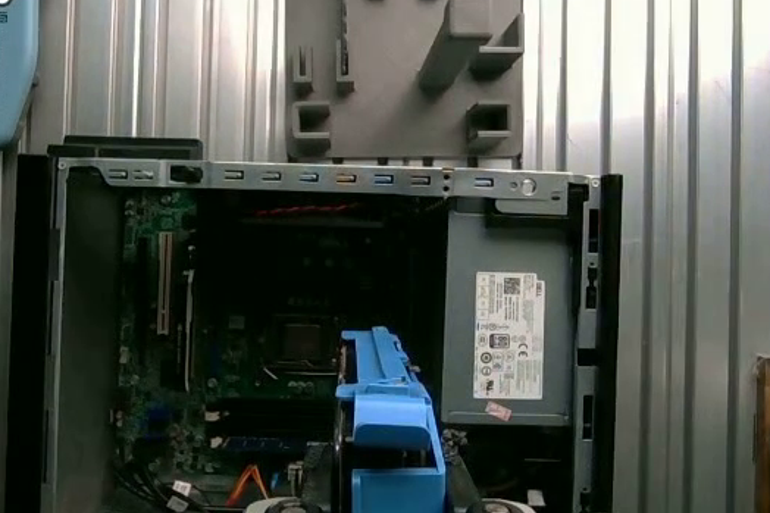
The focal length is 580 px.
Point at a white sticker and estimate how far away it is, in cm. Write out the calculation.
Position in the image: (510, 299)
Edges: (508, 399), (510, 272)
Size in pixels = √((510 - 508)² + (399 - 272)²) = 127 px
Actual size ≈ 7.8 cm
Depth = focal length × actual size / size in pixels = 580 × 7.8 / 127 = 35.6 cm
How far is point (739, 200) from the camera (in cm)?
51.7
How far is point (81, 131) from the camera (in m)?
0.512
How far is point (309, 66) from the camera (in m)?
0.484
